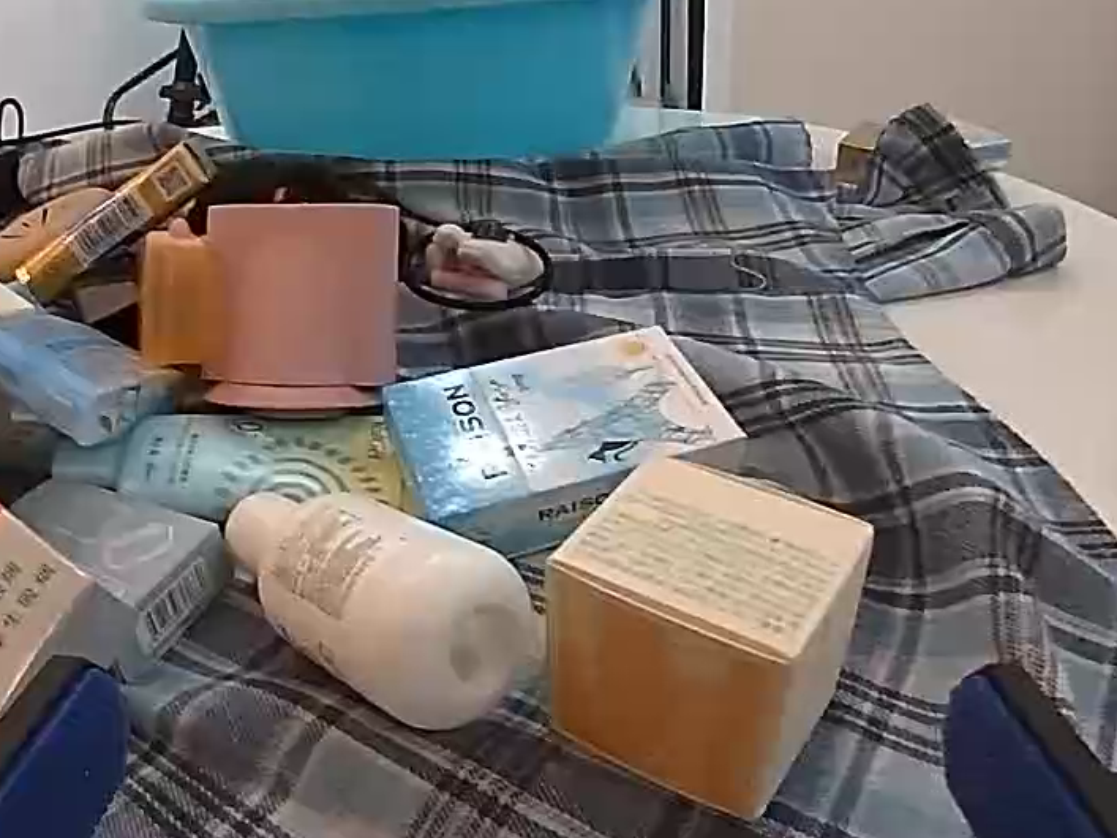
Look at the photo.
[request] From the camera's viewpoint, does the pink cup sit closer or farther than the white bottle?
Options: closer | farther
[reply] farther
[request] To be at the pink cup, must the tan box at (703, 630) go farther from the camera or closer to it?
Options: closer | farther
[reply] farther
[request] Looking at the picture, is the pink cup down or up from the white bottle? Just say which.
Options: up | down
[reply] up
[request] The pink cup is the goal: which vertical direction on screen gets the tan box at (703, 630) there?
Options: up | down
[reply] up
[request] To reach the pink cup, does the tan box at (703, 630) need to go left or right, judging by the image?
Options: left | right
[reply] left
